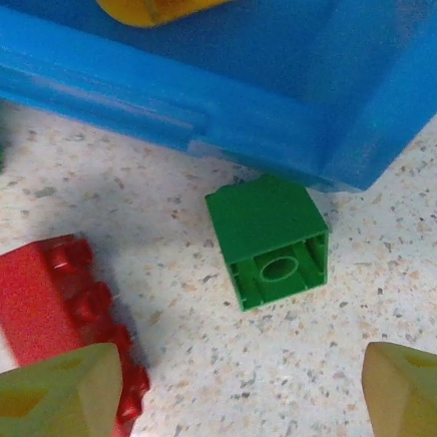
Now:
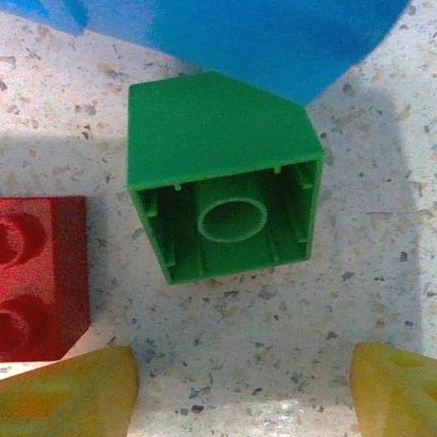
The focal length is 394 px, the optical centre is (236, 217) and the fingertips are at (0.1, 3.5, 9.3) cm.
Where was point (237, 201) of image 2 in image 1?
[281, 258]
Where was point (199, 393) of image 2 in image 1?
[247, 384]
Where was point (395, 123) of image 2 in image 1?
[372, 205]
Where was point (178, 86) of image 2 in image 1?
[242, 193]
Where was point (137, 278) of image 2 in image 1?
[207, 308]
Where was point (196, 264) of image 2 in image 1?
[257, 297]
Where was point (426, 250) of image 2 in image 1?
[394, 286]
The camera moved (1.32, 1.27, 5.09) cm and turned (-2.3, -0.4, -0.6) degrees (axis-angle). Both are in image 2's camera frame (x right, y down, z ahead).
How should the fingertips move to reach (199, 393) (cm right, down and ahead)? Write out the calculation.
Match in image 1: (247, 384)
Lens distortion: small
Without the rotation = (247, 384) rotated by (2.3, 0.4, 0.6) degrees = (248, 366)
Disparity in x = 248 - 199 = 49 px
Pixels from centre = 248 - 236 = 12 px
Depth = (focal length * move right - pixels from centre * move ahead) / disparity = (394 * 1.32 - 12 * 5.09) / 49 = (520.08 - 61.08) / 49 = 459 / 49 = 9.4 cm
Right of the camera = (x - centre x) * depth / focal length = (199 - 236) * 9.4 / 394 = -0.9 cm
Down from the camera = (y - centre y) * depth / focal length = (393 - 217) * 9.4 / 394 = 4.2 cm
From the fingertips = (right, down, depth) - fingertips = (-0.9, 4.2, 9.4) - (0.1, 3.5, 9.3) = (-1.0, 0.7, 0.1) cm
Between the fingers? yes
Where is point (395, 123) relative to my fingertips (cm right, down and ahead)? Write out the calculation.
Match in image 1: (372, 205)
Lens distortion: small
Without the rotation = (372, 205) rotated by (2.3, 0.4, 0.6) degrees = (376, 191)
Disparity in y = 191 - 123 = 68 px
Pixels from centre = 191 - 217 = -26 px
Depth = (focal length * move down - pixels from centre * move ahead) / disparity = (394 * 1.27 - (-26) * 5.09) / 68 = (500.38 - (-132.34)) / 68 = 632.72 / 68 = 9.3 cm
Right of the camera = (x - centre x) * depth / focal length = (395 - 236) * 9.3 / 394 = 3.8 cm
Down from the camera = (y - centre y) * depth / focal length = (123 - 217) * 9.3 / 394 = -2.2 cm
From the fingertips = (right, down, depth) - fingertips = (3.8, -2.2, 9.3) - (0.1, 3.5, 9.3) = (3.7, -5.7, 0.0) cm
Between the fingers? no
